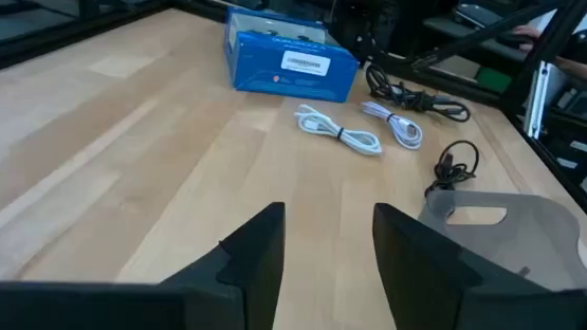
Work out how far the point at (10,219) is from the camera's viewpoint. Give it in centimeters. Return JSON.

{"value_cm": 23.0}

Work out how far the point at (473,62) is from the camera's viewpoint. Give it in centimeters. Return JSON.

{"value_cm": 94.2}

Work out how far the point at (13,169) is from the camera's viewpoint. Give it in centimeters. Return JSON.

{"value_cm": 26.4}

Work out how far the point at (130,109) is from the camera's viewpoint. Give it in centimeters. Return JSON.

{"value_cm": 37.1}

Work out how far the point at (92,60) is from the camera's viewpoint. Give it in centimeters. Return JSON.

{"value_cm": 43.6}

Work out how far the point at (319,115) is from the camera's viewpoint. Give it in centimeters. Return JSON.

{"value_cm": 44.3}

